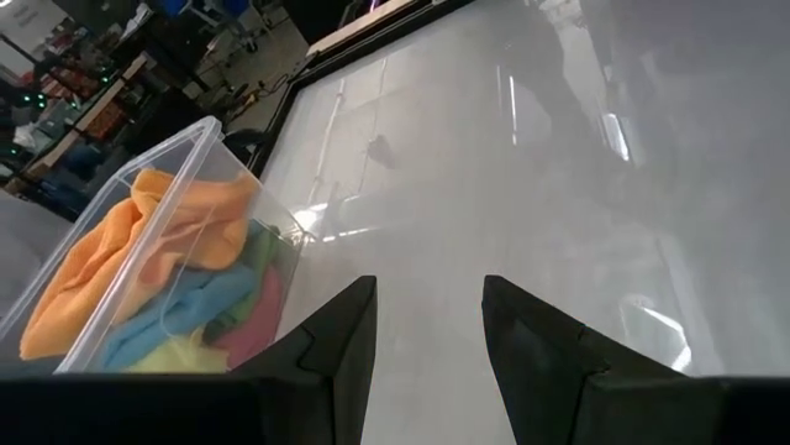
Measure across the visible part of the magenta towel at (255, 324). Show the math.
True size ≈ 8.7 cm
Edge pixels: (227, 363), (282, 288)
Size in the image = sqrt((282 - 227)^2 + (363 - 288)^2) = 93 px
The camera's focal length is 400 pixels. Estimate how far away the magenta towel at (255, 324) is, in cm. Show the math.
Distance from the camera = focal length * true size / size in the image = 400 * 8.7 / 93 = 37.4 cm
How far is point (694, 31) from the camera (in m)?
0.32
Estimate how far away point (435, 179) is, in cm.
38.7
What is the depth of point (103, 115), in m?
3.26
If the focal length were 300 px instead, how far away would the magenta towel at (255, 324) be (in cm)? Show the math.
Distance from the camera = focal length * true size / size in the image = 300 * 8.7 / 93 = 28.1 cm
